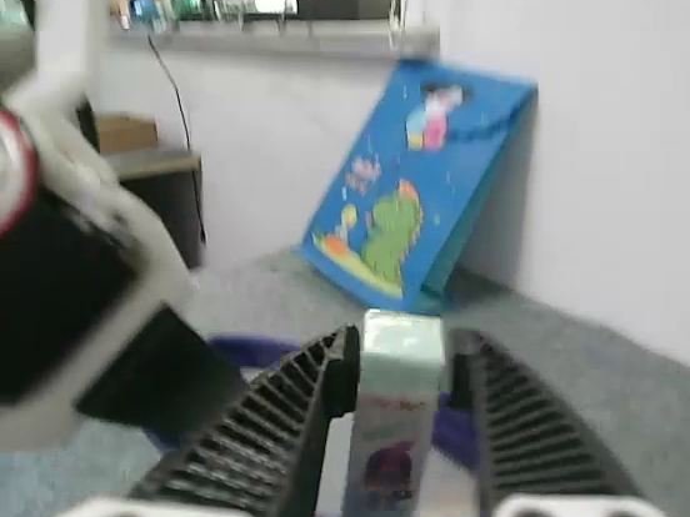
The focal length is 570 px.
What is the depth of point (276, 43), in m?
0.752
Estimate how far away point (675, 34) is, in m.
0.396
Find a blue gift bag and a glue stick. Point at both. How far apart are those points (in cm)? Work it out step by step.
Blue gift bag: at (390, 227), depth: about 53.5 cm
Glue stick: at (388, 487), depth: about 13.2 cm
Offset across the image: about 5.8 cm
Depth offset = 53.5 - 13.2 = 40.3 cm
Distance = sqrt(offset across the image^2 + depth offset^2) = sqrt(5.8^2 + 40.3^2) = 40.7 cm
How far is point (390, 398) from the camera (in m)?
0.119
